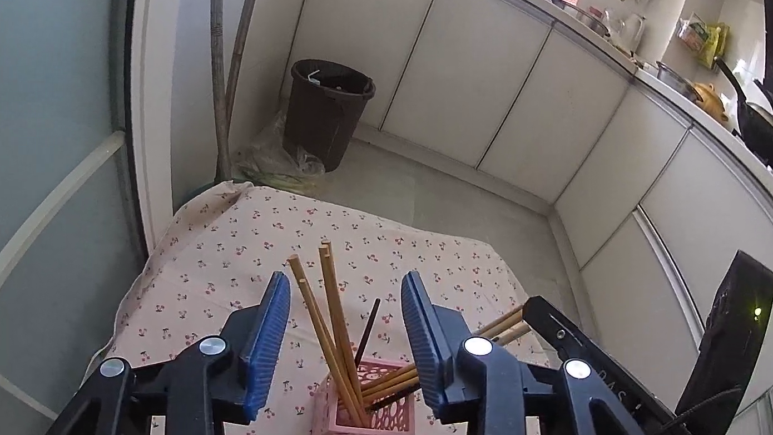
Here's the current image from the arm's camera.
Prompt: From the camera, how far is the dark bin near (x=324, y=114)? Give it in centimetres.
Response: ~94.6cm

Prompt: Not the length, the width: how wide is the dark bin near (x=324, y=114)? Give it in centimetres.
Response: ~21.3cm

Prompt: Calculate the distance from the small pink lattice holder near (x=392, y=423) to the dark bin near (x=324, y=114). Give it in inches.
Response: ~32.0in

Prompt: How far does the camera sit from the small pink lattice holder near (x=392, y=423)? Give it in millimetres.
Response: ~280mm

